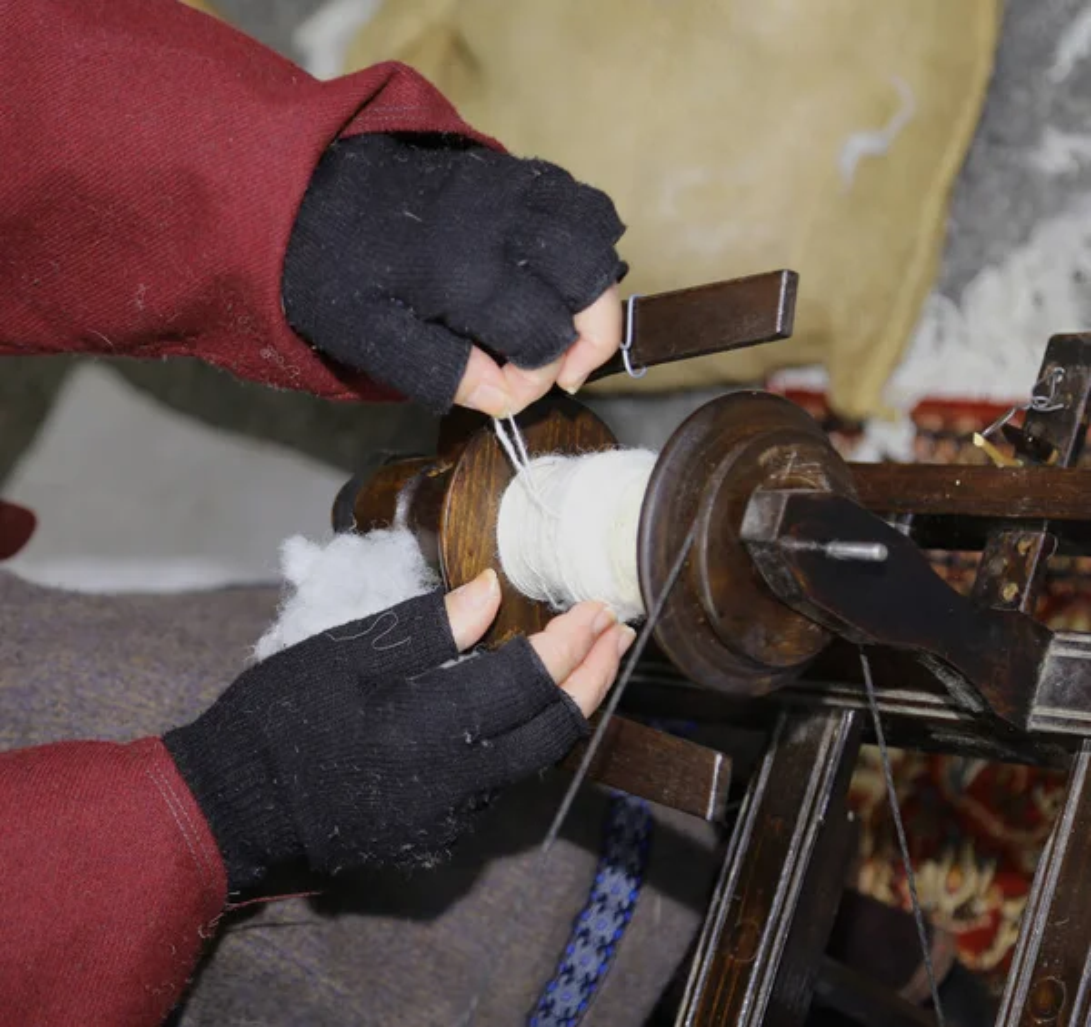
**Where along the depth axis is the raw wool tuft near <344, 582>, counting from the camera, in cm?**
80.2 centimetres.

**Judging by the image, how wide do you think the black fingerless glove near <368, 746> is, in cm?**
9.2 centimetres.

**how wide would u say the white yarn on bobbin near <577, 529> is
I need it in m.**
0.060 metres.

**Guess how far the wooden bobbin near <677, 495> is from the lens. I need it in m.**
0.680 metres.

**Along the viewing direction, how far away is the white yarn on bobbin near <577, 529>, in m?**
0.736 metres.

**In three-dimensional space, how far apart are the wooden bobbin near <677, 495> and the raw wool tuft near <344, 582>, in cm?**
18.0 centimetres.

